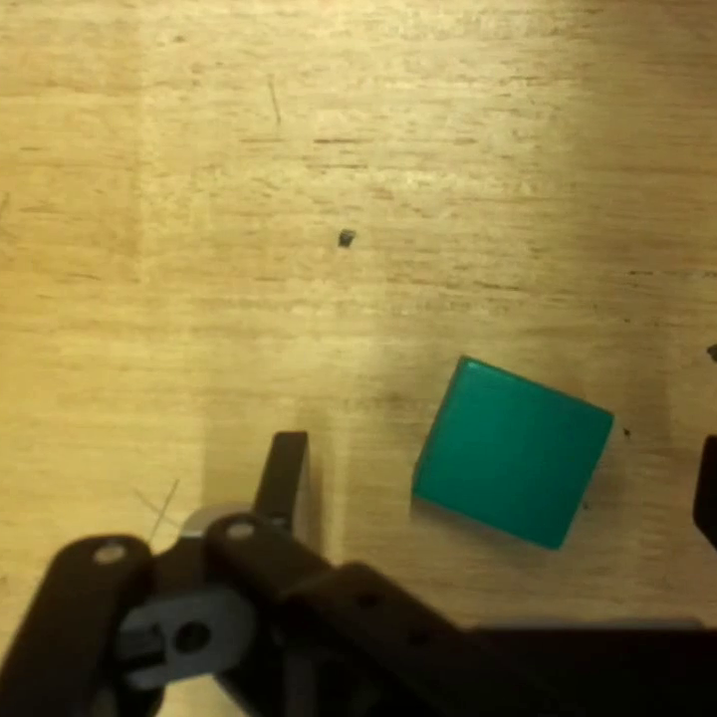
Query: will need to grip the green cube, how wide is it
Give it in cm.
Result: Approximately 3.2 centimeters.
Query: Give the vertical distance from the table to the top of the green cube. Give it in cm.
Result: Its top is 2.9 centimeters up.
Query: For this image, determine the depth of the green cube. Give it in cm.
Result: Close to 14.4 centimeters.
